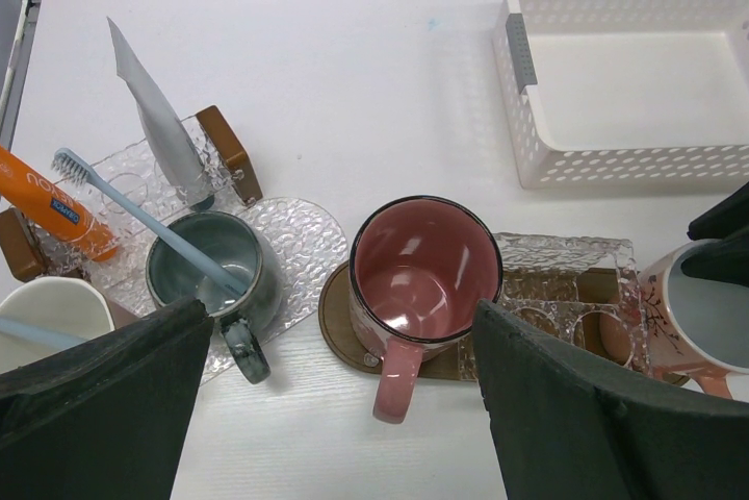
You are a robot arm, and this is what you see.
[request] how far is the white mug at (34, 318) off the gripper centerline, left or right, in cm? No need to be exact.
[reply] 20cm to the left.
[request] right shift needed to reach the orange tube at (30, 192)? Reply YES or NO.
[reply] NO.
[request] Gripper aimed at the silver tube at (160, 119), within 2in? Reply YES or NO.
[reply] NO.
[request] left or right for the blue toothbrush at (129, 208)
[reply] Left.
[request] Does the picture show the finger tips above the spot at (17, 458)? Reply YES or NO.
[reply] YES.
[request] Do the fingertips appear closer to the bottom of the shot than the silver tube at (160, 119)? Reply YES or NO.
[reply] YES.
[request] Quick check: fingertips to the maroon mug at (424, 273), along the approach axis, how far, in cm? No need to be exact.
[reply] 13cm.
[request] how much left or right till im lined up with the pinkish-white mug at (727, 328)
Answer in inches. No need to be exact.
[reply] 9in to the right.
